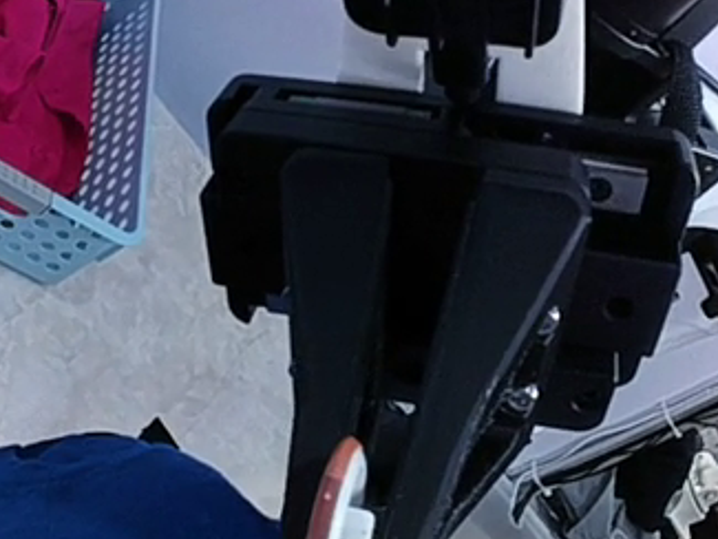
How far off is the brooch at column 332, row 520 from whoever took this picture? 9.4 cm
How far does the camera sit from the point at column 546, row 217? 12.8 cm
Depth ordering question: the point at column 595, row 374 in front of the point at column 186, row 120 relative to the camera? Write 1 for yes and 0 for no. 1
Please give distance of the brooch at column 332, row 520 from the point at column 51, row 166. 46.6 cm
